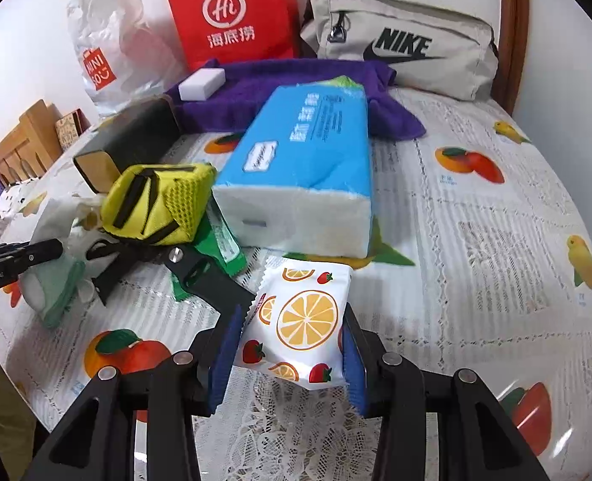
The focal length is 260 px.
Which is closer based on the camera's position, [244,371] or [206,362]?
[206,362]

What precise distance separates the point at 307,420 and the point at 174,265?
0.125 meters

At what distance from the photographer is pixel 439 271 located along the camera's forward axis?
151 mm

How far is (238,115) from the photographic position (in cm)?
26.5

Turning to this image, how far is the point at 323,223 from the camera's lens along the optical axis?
0.144 m

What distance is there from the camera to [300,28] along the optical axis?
0.383 meters

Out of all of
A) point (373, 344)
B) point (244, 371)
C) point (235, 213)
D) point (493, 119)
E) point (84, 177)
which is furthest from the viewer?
point (493, 119)

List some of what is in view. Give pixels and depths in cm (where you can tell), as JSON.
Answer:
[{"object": "green packet", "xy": [219, 247], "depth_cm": 17.0}, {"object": "blue tissue pack", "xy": [303, 166], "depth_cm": 13.5}, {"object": "small white packet", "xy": [303, 293], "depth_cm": 11.3}, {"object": "purple towel", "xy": [247, 96]}, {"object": "red paper bag", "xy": [232, 18]}, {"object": "mint cloth", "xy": [54, 293]}]

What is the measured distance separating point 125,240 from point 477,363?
9.91 inches

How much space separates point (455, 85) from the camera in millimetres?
319

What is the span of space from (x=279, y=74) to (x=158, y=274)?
392 millimetres

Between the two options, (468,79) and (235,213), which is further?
(468,79)

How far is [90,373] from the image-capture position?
0.395ft

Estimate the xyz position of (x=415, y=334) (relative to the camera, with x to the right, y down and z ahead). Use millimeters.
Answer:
(67, 52, 128)

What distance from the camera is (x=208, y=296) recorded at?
5.95 inches

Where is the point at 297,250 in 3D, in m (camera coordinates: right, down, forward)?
(0.001, 0.007, 0.168)

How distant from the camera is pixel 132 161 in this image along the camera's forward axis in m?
0.222

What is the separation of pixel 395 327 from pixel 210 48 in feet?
1.793
